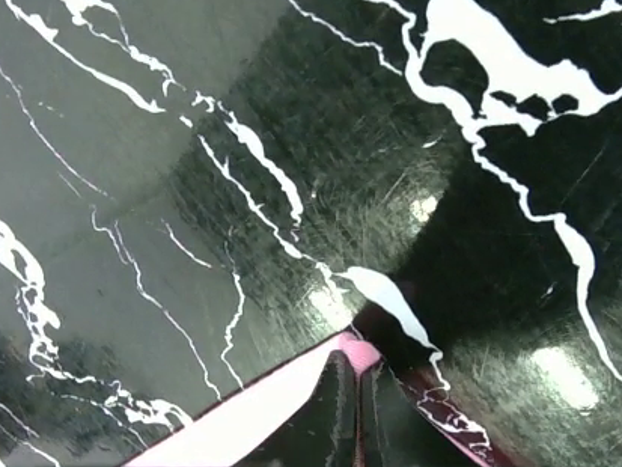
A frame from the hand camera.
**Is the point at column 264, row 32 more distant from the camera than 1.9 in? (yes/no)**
yes

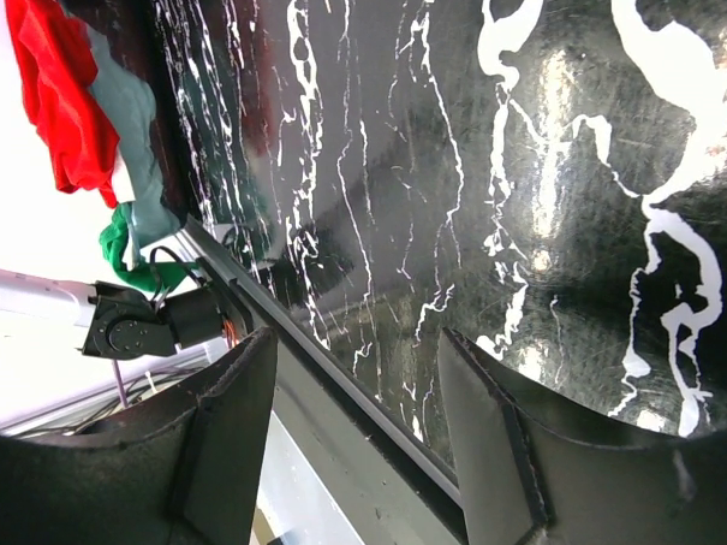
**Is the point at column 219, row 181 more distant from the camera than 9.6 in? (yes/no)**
yes

